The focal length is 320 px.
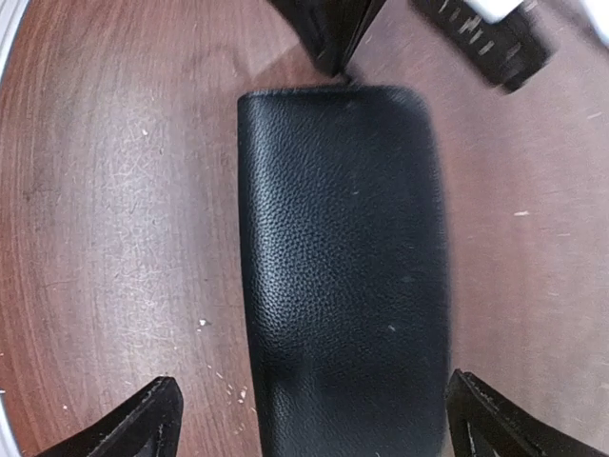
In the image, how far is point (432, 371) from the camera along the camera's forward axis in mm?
157

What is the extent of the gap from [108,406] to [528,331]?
0.998ft

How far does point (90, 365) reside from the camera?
15.8cm

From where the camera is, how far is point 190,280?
6.90 inches

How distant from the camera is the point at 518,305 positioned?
20.3 cm

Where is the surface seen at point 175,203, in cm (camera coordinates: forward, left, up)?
(17.9, 7.9, 1.4)

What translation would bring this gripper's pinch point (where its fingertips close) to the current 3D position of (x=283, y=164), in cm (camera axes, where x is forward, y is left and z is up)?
(6.8, 1.5, 8.6)

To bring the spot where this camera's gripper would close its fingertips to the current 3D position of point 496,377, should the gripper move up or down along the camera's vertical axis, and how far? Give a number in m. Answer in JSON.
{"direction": "down", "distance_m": 0.058}

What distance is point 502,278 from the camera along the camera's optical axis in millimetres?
204

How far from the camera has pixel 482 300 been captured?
0.654 feet

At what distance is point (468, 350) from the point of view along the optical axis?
19.3 centimetres

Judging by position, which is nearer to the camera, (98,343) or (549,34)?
(98,343)

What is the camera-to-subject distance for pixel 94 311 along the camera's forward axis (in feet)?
0.54

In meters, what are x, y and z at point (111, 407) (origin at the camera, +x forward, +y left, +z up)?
(0.157, 0.126, -0.115)

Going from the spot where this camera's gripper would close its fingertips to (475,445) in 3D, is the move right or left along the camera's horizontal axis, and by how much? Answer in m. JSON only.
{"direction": "right", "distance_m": 0.050}

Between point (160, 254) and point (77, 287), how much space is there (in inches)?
2.47

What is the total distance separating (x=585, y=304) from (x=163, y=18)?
17.05 inches

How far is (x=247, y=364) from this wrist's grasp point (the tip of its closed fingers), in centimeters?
9.3

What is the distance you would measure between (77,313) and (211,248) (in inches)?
3.95

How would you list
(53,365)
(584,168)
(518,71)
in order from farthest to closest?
(584,168), (53,365), (518,71)

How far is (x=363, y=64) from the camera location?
209mm

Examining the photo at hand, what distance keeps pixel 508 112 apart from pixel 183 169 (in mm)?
254

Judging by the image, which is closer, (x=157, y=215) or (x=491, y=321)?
(x=157, y=215)

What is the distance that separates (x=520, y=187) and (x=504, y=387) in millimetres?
157

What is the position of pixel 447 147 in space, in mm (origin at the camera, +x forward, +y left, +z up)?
(209, -98, 56)

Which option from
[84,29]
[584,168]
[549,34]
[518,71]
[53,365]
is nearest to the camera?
[518,71]

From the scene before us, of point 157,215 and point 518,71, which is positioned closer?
point 518,71
